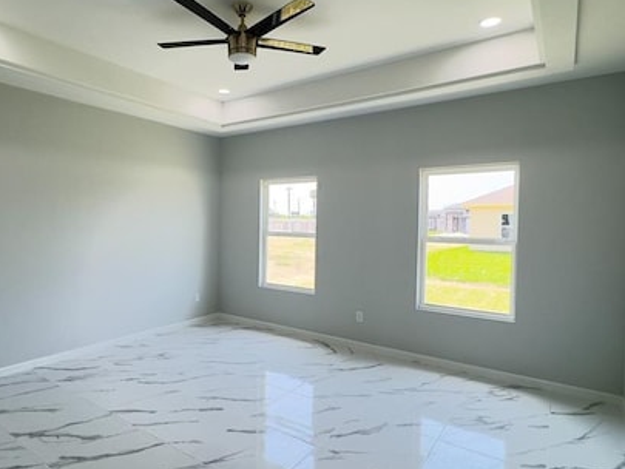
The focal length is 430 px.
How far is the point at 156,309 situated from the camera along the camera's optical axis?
5043mm

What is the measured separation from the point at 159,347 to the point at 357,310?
224 cm

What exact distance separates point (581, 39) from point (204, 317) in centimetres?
488

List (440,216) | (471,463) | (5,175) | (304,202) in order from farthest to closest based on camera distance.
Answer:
(304,202) → (440,216) → (5,175) → (471,463)

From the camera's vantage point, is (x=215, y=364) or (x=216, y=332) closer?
(x=215, y=364)

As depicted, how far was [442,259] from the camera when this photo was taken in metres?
4.52

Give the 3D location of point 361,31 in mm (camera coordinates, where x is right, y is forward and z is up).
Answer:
(355, 3297, 1536)

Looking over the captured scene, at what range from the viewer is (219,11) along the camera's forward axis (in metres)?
2.92

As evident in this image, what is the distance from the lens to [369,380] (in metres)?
3.94

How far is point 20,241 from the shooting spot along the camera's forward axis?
11.9 ft

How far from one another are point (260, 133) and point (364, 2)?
9.57ft

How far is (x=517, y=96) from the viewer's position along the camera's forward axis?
406 centimetres

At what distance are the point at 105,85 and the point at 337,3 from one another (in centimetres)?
223

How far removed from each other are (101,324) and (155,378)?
3.88 feet

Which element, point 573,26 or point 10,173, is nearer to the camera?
point 573,26

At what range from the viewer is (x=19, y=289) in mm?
3641

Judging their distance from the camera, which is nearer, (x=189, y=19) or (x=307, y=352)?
(x=189, y=19)

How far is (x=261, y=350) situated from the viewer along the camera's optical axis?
4624mm

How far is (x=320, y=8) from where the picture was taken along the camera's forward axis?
2.91 meters

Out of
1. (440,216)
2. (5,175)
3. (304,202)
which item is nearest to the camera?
(5,175)

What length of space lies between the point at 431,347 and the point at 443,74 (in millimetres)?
2599

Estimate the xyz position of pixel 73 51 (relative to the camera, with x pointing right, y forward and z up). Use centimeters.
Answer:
(-207, 343, 158)

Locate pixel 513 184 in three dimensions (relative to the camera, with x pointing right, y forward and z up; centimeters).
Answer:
(179, 417, 46)
